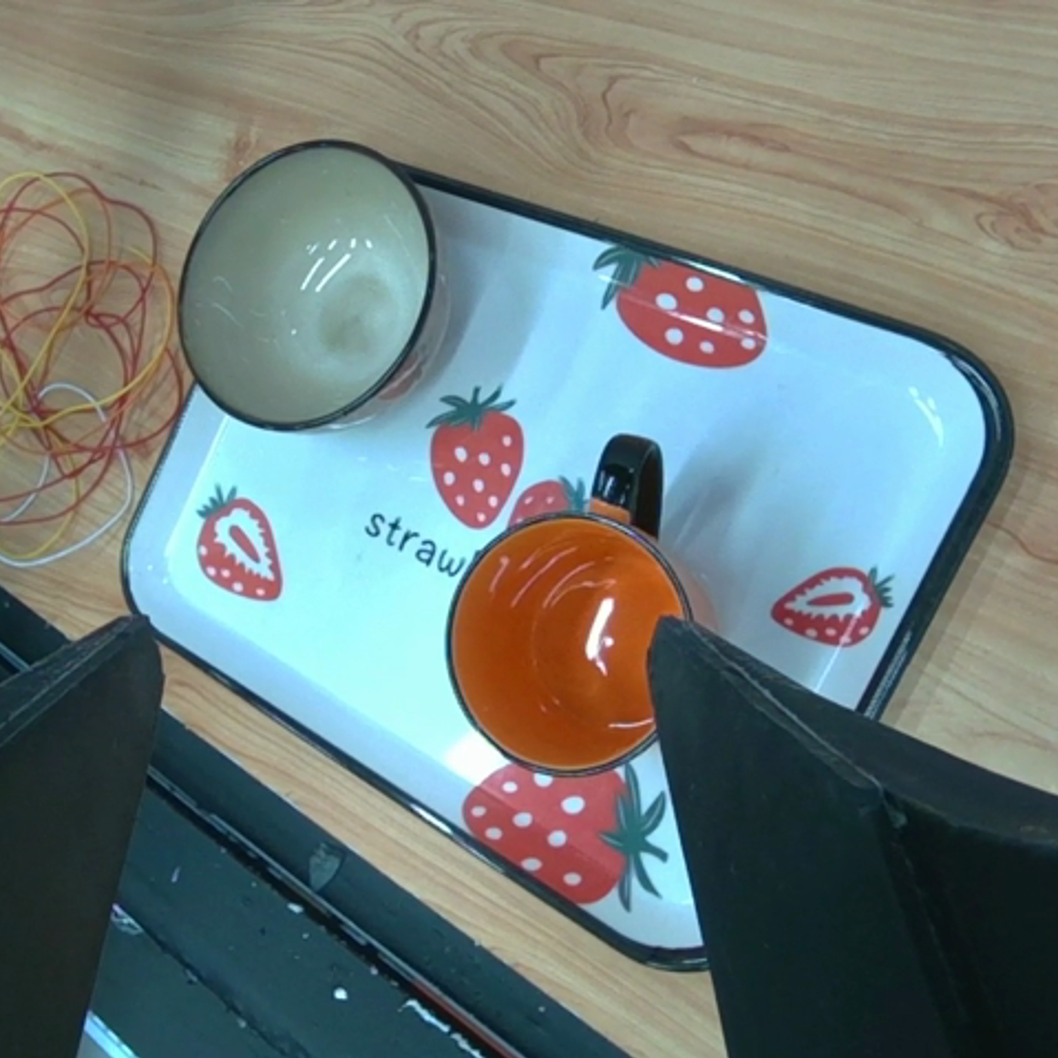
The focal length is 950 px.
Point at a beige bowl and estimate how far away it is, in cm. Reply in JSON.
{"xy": [310, 299], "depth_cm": 46.7}
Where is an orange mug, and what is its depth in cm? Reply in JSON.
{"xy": [570, 586], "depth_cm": 39.5}
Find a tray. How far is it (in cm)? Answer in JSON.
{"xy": [838, 442], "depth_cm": 37.5}
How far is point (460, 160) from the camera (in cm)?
46.7
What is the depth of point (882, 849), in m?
0.075
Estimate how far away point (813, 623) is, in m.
0.371
